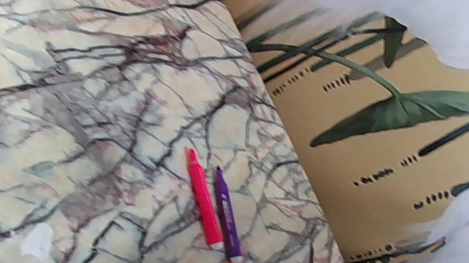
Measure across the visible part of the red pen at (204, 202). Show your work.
Real size ≈ 12.3 cm
Edges: (189, 148), (217, 249)
Size in pixels = √((217 - 189)² + (249 - 148)²) = 105 px
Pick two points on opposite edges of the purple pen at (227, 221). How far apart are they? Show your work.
Real size ≈ 11.9 cm
Edges: (217, 168), (236, 261)
Size in pixels = √((236 - 217)² + (261 - 168)²) = 95 px
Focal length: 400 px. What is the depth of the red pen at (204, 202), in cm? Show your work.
Distance = focal length · real size / size in pixels = 400 · 12.3 / 105 = 46.9 cm
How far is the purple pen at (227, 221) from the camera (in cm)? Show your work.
Distance = focal length · real size / size in pixels = 400 · 11.9 / 95 = 50.1 cm
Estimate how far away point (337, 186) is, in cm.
76.4
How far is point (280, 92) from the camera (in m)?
0.762
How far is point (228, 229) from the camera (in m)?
0.467
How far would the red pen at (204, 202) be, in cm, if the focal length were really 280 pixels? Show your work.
Distance = focal length · real size / size in pixels = 280 · 12.3 / 105 = 32.8 cm
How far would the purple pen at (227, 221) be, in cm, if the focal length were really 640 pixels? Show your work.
Distance = focal length · real size / size in pixels = 640 · 11.9 / 95 = 80.2 cm
